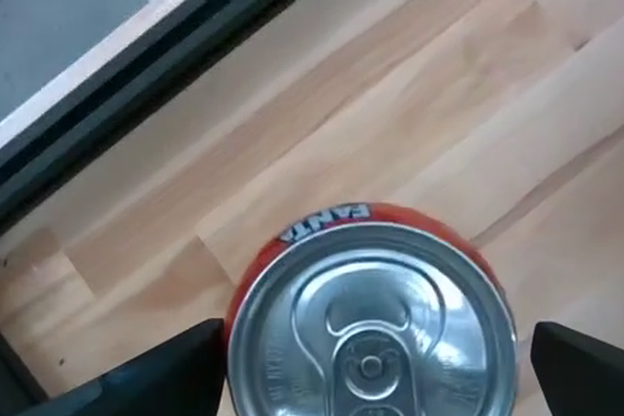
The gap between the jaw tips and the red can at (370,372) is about 2.5 cm.
